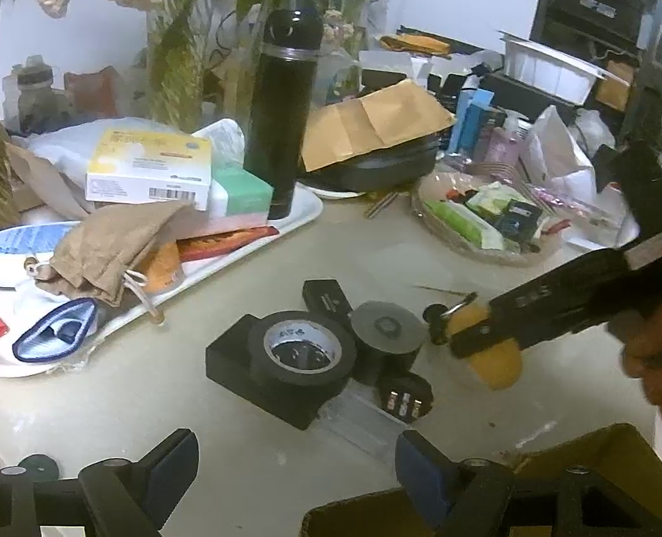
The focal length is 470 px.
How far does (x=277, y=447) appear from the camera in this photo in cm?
28.1

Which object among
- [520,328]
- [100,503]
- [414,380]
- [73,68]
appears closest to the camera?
[100,503]

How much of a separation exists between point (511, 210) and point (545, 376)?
267mm

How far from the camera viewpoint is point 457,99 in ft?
2.708

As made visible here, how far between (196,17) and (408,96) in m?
0.299

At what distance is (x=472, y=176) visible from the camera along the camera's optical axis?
0.735 meters

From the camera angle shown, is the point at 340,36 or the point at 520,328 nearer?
the point at 520,328

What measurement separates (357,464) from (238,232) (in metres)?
0.274

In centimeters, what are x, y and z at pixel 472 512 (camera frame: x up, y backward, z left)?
(-4.5, -7.6, -2.8)

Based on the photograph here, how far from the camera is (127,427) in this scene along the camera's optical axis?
0.881 feet

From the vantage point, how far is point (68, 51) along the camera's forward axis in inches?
30.24

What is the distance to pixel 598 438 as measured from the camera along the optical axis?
0.241 m

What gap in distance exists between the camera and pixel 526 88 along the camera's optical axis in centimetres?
83.9

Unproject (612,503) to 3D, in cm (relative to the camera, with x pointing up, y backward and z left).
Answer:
(-4.4, -7.2, -5.8)

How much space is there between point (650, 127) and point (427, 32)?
870 mm

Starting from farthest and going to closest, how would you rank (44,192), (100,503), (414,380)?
(44,192), (414,380), (100,503)

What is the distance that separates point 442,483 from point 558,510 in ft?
0.126

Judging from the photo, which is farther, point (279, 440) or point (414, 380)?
point (414, 380)

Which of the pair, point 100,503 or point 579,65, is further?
point 579,65

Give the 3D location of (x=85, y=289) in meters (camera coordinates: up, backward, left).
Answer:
(-0.011, -0.282, 0.165)

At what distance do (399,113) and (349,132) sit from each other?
0.085 meters

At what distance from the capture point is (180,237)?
422mm

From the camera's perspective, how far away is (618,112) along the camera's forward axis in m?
1.211
